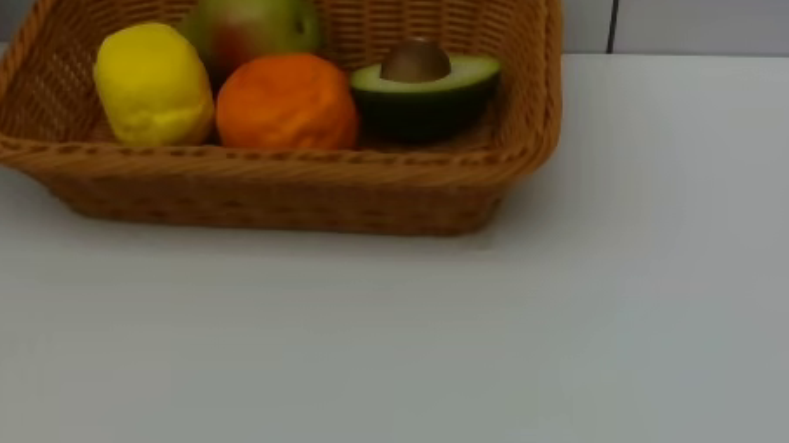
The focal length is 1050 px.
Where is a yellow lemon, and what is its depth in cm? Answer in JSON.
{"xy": [152, 79], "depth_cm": 54.7}
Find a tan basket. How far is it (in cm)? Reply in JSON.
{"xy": [35, 122], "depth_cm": 56.9}
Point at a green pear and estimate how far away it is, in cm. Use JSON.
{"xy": [251, 14], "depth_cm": 56.7}
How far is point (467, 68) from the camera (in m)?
0.58
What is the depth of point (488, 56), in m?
0.63
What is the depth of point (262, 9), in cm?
56.8
